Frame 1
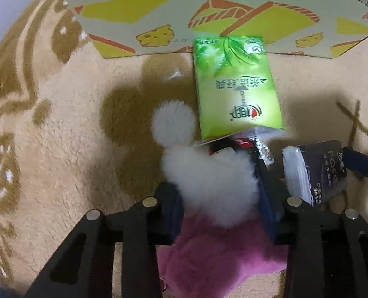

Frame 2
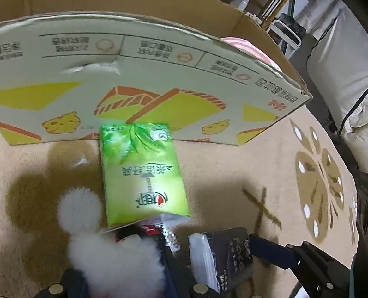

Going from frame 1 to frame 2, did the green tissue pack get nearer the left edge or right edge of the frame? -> left edge
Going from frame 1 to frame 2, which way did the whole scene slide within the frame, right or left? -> left
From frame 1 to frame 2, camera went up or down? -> up
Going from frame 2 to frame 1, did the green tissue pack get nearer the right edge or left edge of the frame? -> right edge
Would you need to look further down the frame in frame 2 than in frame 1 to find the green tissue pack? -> yes
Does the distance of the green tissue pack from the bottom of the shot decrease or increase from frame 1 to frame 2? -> decrease
